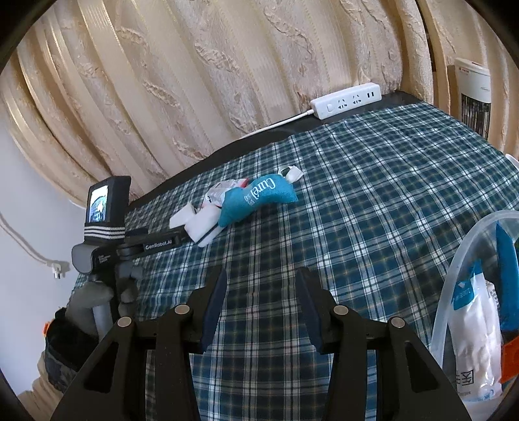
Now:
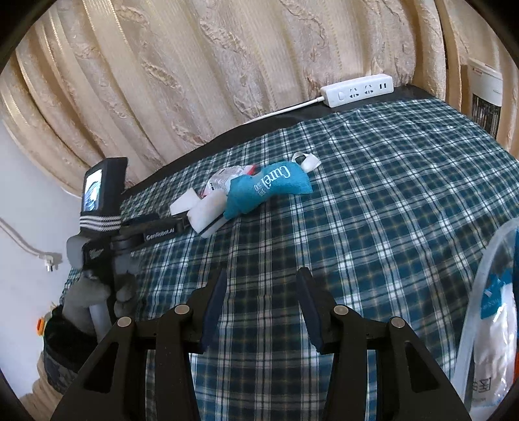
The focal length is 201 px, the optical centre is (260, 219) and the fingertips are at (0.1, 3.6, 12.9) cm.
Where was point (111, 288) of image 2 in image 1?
[114, 291]
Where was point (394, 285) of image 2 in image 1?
[370, 281]
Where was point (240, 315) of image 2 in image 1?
[232, 311]
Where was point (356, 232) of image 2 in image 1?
[335, 234]
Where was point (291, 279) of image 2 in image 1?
[277, 277]
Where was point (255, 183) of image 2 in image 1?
[245, 195]
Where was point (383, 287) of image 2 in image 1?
[359, 283]
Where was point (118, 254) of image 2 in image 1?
[122, 261]
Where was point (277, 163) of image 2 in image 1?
[265, 175]
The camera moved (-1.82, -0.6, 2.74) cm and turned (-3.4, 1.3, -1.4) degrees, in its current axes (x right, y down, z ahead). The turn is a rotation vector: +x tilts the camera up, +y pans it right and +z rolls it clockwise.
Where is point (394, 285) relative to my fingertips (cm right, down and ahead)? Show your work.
Match in image 1: (370, 281)
Lens distortion: too large to triangulate
Estimated depth ~ 13.2 cm
Right of the camera ~ 11.2 cm
Down from the camera ~ 5.5 cm
From the fingertips = (right, down, depth) - fingertips = (11.2, 5.5, 13.2) - (0.1, 3.6, 12.9) = (11.1, 1.9, 0.3) cm
Between the fingers? no
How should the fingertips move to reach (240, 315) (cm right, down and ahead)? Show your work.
Match in image 1: (232, 311)
Lens distortion: small
Without the rotation = (232, 311) rotated by (3.4, -1.3, 1.4) degrees = (226, 296)
Disparity in y = 296 - 315 = -19 px
Pixels from centre = 296 - 219 = 77 px
Depth = (focal length * move down - pixels from centre * move ahead) / disparity = (201 * (-0.6) - 77 * 2.74) / (-19) = (-120.6 - 210.98) / (-19) = -331.58 / (-19) = 17.5 cm
Right of the camera ~ -1.9 cm
Down from the camera ~ 9.2 cm
From the fingertips = (right, down, depth) - fingertips = (-1.9, 9.2, 17.5) - (0.1, 3.6, 12.9) = (-2.0, 5.6, 4.6) cm
Between the fingers? no
